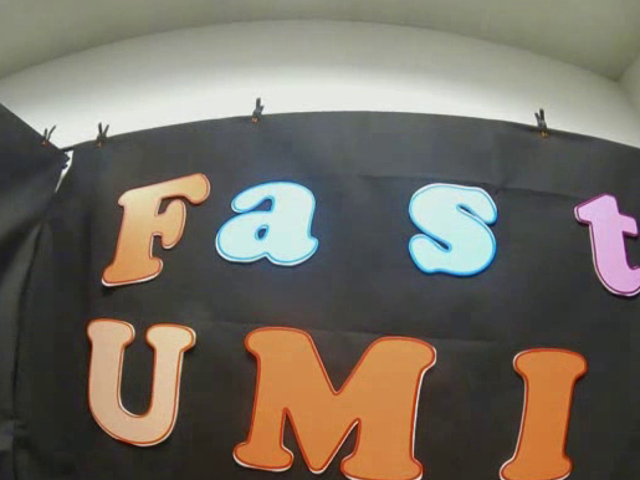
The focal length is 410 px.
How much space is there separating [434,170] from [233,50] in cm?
101.2

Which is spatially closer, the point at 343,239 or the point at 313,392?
the point at 313,392

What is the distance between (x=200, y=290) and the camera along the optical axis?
2.779 feet

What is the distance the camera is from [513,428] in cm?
58.8

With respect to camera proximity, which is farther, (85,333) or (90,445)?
(85,333)

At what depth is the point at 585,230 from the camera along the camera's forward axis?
0.767 m

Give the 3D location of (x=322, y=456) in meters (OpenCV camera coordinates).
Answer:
(0.004, 0.430, 0.616)

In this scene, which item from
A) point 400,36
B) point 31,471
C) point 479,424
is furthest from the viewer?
point 400,36

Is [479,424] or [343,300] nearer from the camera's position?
[479,424]

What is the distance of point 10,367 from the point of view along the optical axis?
81.8cm

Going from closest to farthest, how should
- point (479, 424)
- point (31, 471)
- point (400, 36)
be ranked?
1. point (479, 424)
2. point (31, 471)
3. point (400, 36)

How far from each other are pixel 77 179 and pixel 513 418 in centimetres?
137.7

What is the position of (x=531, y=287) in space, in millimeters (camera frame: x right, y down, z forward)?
(413, 87, 721)

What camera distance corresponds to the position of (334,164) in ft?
3.163

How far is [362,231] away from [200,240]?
0.366 meters

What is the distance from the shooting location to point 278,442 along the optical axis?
25.30 inches

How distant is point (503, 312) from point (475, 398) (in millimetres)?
194

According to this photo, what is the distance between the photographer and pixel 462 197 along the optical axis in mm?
854

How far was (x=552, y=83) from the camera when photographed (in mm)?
1156

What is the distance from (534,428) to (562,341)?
0.197m

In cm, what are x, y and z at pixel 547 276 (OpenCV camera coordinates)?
(45.3, 5.9, 72.7)

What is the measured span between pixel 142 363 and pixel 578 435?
910 millimetres

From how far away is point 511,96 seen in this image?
3.706 ft
